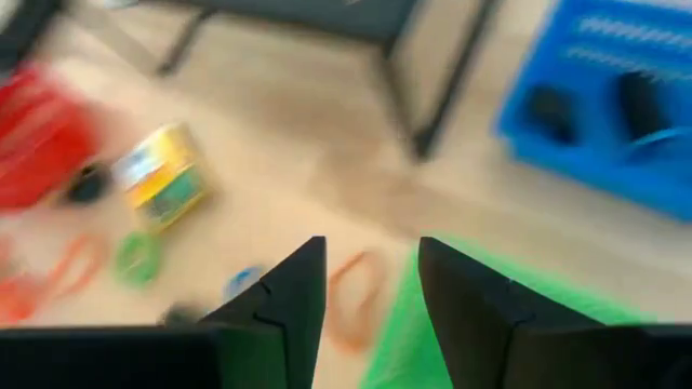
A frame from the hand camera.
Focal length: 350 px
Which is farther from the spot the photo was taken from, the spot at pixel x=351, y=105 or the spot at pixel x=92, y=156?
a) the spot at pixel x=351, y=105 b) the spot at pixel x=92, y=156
b)
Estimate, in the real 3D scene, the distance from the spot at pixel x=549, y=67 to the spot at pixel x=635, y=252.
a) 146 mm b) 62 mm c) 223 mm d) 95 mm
a)
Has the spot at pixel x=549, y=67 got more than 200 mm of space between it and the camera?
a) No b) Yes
b)
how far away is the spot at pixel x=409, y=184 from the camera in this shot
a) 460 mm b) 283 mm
b)
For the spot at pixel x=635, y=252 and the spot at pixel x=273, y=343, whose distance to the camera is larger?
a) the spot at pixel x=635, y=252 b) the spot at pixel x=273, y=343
a)
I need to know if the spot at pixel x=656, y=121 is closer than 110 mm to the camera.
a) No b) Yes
a)
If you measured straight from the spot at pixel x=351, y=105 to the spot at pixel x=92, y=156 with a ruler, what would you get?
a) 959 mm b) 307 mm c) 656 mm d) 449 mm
b)
